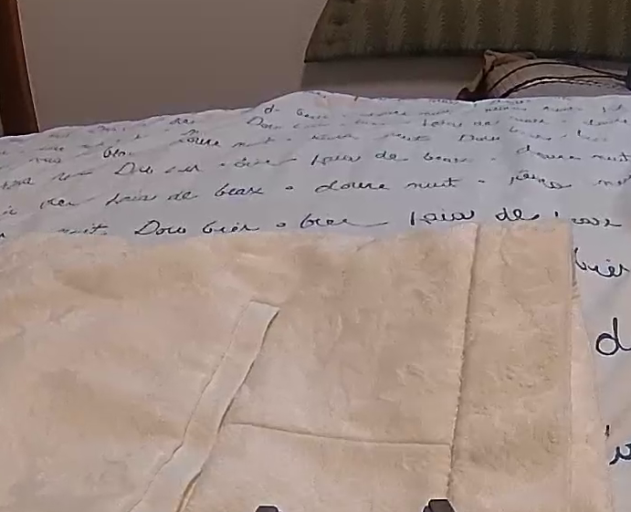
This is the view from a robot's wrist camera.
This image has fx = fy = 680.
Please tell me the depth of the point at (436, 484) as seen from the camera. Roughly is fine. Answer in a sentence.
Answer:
The depth of the point at (436, 484) is 145 mm.
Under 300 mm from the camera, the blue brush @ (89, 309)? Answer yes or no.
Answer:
I can't spot any blue brush.
